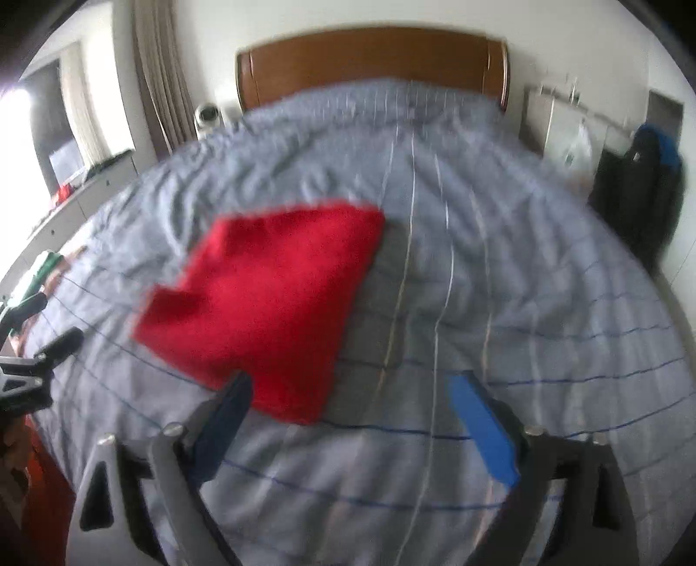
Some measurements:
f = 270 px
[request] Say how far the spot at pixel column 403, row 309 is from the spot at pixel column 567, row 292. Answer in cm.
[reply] 20.2 cm
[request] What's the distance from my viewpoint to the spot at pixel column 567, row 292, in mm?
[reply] 233 mm
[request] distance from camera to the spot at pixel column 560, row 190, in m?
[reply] 0.377 m
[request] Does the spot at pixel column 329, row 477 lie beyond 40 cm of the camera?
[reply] no
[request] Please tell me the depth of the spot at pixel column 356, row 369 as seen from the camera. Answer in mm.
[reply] 200 mm
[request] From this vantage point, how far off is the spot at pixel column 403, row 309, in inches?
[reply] 9.4 in
